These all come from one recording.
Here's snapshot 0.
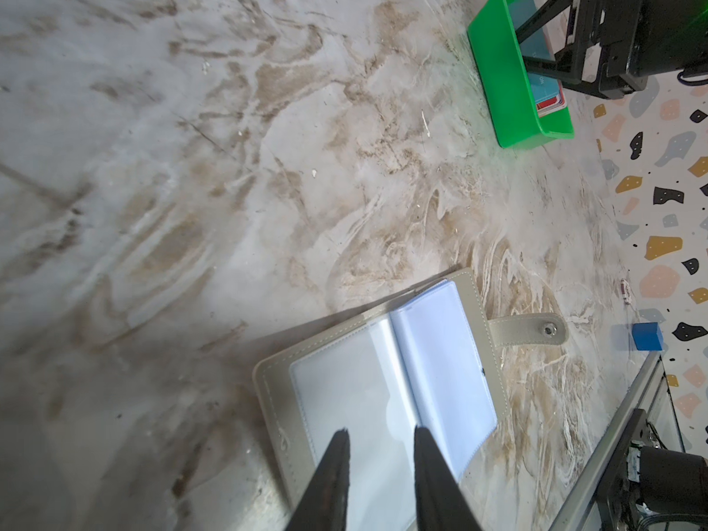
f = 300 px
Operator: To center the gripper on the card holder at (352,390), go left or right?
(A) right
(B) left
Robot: B
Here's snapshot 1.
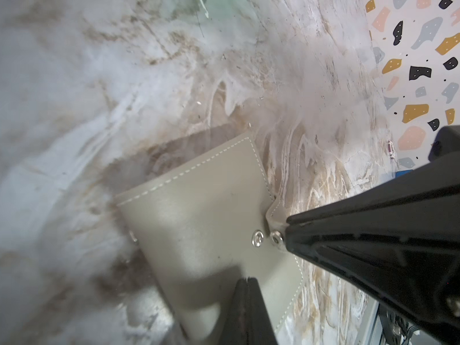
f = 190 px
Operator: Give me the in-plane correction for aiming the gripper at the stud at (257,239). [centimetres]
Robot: right by 0.7 cm and up by 1.4 cm
